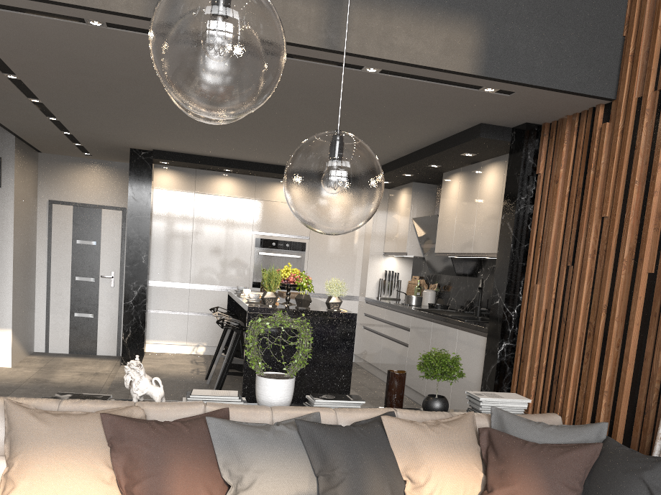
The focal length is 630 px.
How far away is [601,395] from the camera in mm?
3571

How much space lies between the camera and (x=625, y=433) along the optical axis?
3377 mm

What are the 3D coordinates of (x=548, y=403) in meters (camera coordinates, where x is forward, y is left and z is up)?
(4.13, -1.47, -1.05)

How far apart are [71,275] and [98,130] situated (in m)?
2.85

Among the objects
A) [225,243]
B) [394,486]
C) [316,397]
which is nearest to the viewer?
[394,486]

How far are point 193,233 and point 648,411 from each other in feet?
19.5

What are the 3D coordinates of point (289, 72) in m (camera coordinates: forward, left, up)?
(4.00, 0.24, 1.03)

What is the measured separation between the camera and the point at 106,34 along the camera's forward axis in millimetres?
3612

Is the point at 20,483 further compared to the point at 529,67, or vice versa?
the point at 529,67

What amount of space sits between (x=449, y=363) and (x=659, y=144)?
160cm

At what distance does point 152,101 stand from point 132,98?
0.47 feet

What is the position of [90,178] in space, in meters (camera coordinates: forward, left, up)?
(8.73, 3.21, 0.90)

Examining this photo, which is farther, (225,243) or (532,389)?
(225,243)

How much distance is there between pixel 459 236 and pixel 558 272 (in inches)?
71.1

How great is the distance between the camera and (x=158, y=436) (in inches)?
102

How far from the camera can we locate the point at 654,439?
3.14 meters

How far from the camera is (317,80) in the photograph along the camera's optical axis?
13.5 ft

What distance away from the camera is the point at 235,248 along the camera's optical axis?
26.5 feet

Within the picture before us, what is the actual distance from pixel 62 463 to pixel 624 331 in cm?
298

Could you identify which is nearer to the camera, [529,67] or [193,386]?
[529,67]

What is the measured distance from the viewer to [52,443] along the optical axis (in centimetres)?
250

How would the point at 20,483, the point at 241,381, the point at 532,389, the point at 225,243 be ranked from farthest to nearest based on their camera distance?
1. the point at 225,243
2. the point at 241,381
3. the point at 532,389
4. the point at 20,483

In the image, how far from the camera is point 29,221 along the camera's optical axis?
26.7 feet
